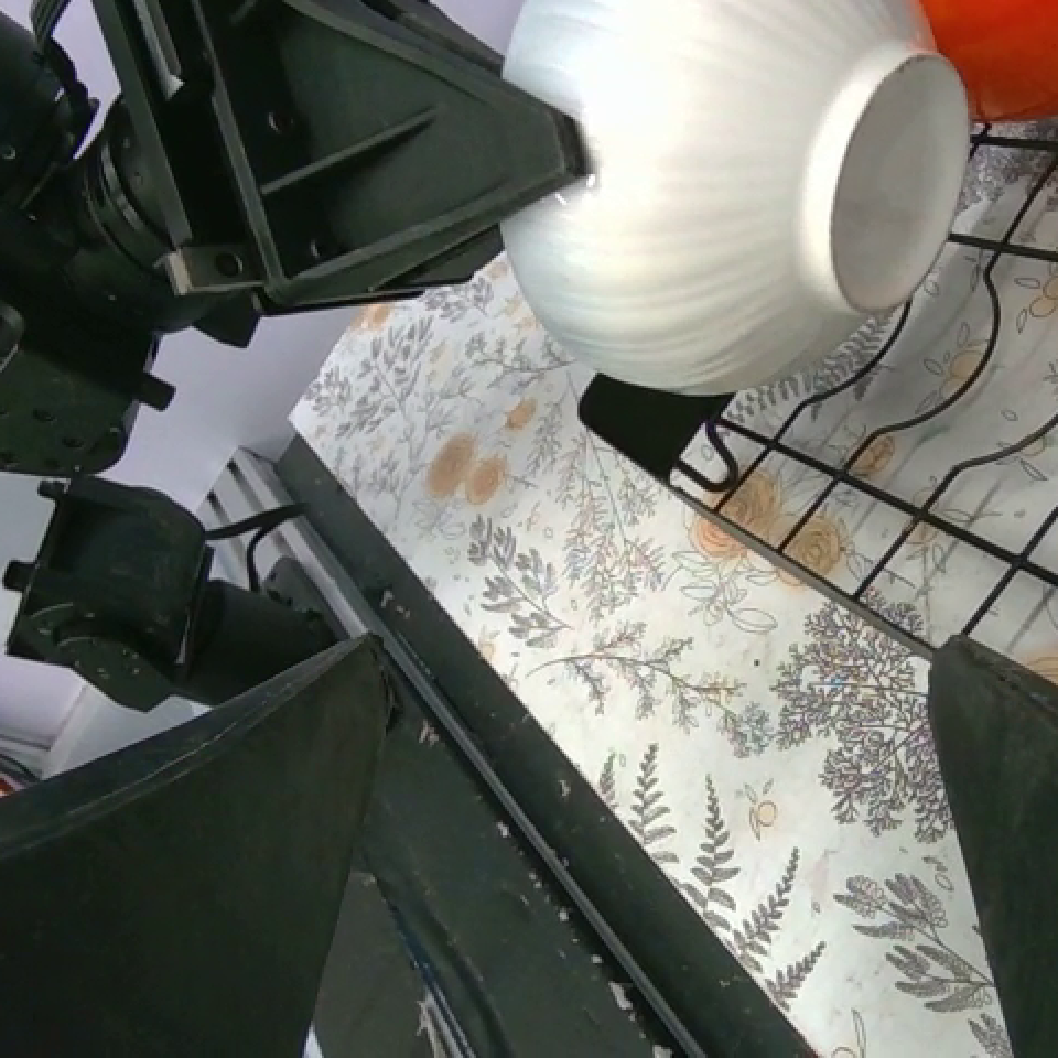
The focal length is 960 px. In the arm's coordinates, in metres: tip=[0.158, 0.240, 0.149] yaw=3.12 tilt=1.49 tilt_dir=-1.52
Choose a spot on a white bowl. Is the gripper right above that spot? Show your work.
White bowl: pixel (770, 111)
Spot straight below the gripper: (1031, 852)
Error right in the image ≈ 0.037 m (as if seen from straight overhead; perspective puts the point's pixel left of the landing spot)
Error up in the image ≈ 0.098 m
Image right, in the arm's axes = (cos(yaw), sin(yaw)) = (cos(3.12), sin(3.12)) = (-1.000, 0.022)
Image up, in the arm's axes = (-sin(yaw), cos(yaw)) = (-0.022, -1.000)
Move = error right × image right + error up × image up = 0.037 × (-1.000, 0.022) + 0.098 × (-0.022, -1.000) = (-0.039, -0.097) m
Target = tip + move = (0.158, 0.240) + (-0.039, -0.097) = (0.119, 0.143) m
Distance to move = √((-0.039)² + (-0.097)²) = 0.105 m
Lined up (within 0.02 m)? 0.105 ≥ 0.02, so no
